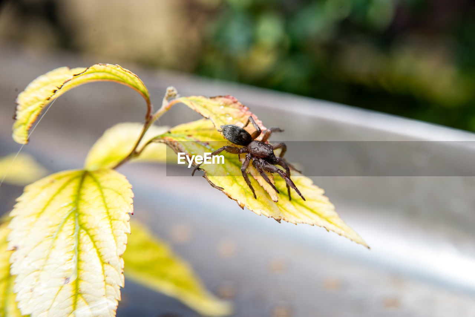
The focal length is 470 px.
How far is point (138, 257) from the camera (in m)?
0.108
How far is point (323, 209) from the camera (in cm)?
7.7
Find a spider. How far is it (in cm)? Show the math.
Pixel: (257, 153)
Edge pixels: (220, 127), (304, 198)
Size in the image = √((304 - 220)² + (198 - 127)²) = 110 px
True size ≈ 2.1 cm
Depth = focal length × true size / size in the image = 470 × 2.1 / 110 = 9.0 cm
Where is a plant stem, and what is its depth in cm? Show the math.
Pixel: (149, 123)
Edge pixels: (114, 169), (174, 89)
Size in the image = √((174 - 114)² + (169 - 89)²) = 100 px
True size ≈ 1.8 cm
Depth = focal length × true size / size in the image = 470 × 1.8 / 100 = 8.5 cm
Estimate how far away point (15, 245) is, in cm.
7.3
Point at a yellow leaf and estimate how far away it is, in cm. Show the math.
Pixel: (242, 193)
Edge pixels: (164, 133), (366, 245)
Size in the image = √((366 - 164)² + (245 - 133)²) = 231 px
True size ≈ 3.8 cm
Depth = focal length × true size / size in the image = 470 × 3.8 / 231 = 7.7 cm
